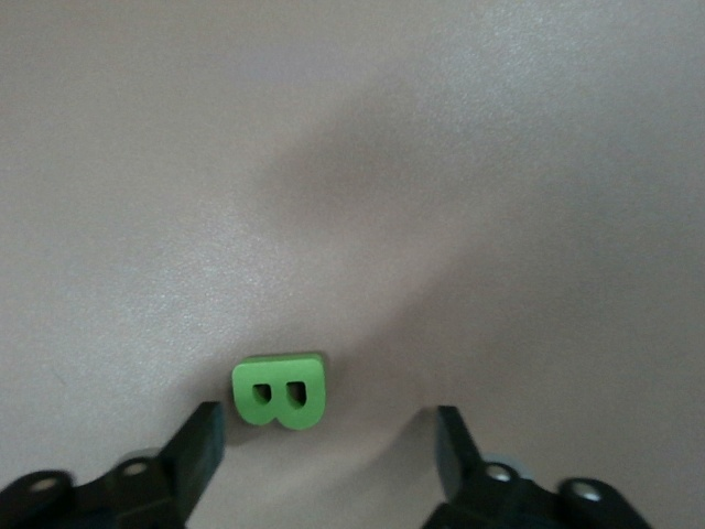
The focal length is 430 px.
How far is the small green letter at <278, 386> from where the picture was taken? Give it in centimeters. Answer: It's about 14.6 cm away.
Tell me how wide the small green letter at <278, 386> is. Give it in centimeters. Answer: 3.1 cm
